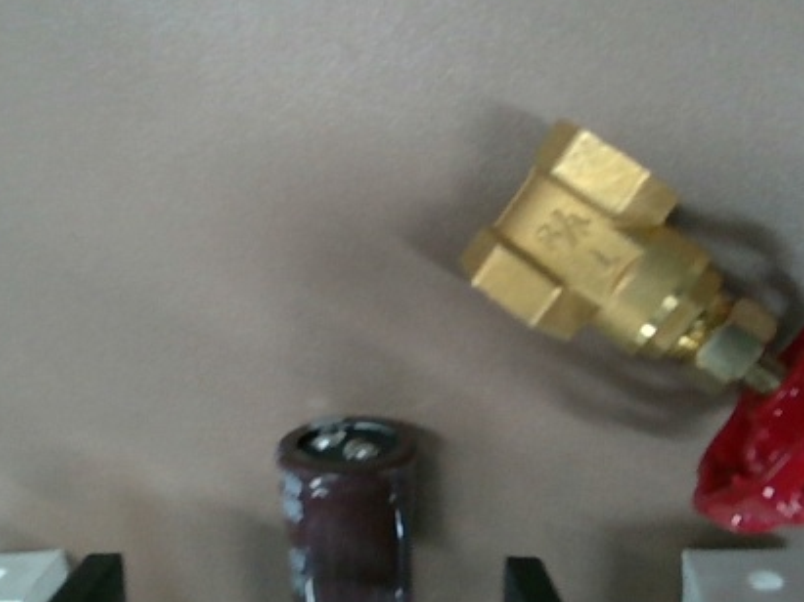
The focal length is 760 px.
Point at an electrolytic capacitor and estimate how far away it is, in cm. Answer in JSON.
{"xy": [355, 577], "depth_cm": 15.3}
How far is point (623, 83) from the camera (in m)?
0.147
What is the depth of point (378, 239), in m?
0.162
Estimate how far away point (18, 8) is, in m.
0.161
